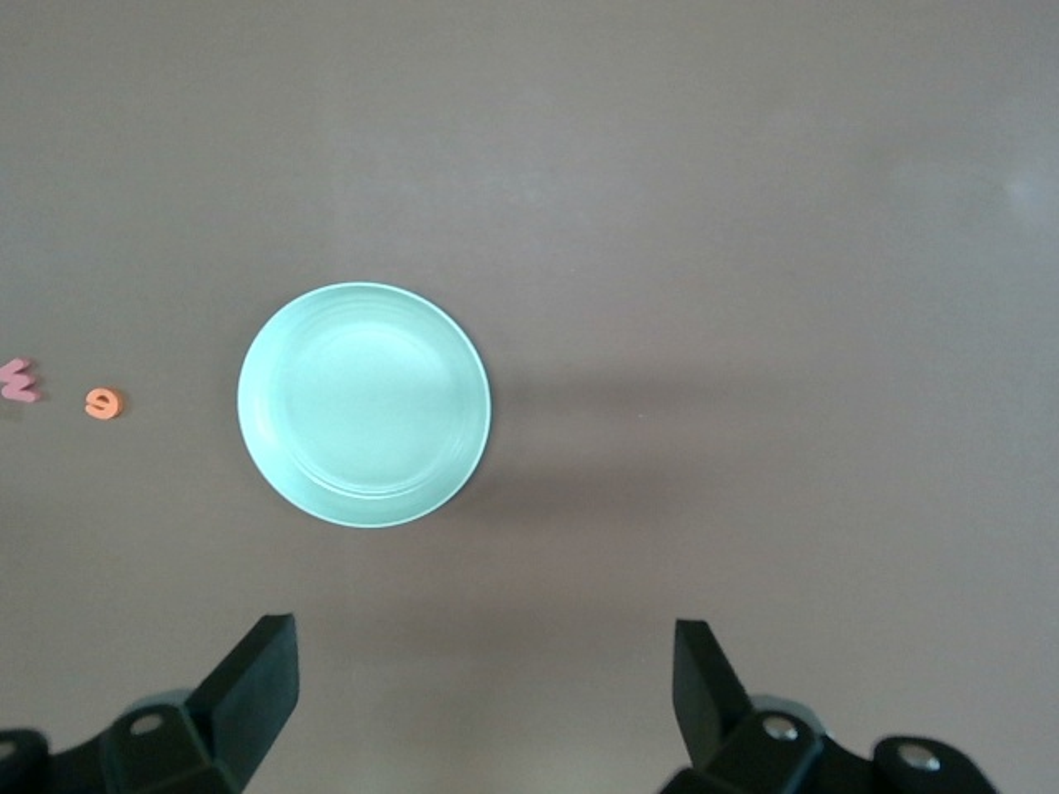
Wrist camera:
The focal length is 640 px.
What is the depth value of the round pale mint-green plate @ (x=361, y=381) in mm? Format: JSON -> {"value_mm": 523}
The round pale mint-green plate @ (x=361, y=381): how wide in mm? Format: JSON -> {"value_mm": 198}
